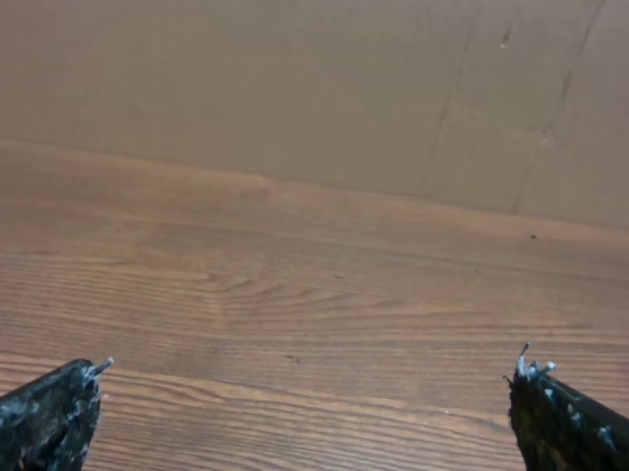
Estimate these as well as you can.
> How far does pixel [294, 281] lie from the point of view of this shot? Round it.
0.41m.
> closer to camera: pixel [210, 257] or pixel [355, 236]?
Pixel [210, 257].
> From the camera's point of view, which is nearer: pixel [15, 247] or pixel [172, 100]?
Pixel [15, 247].
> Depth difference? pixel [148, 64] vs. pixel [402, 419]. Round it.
0.26m.
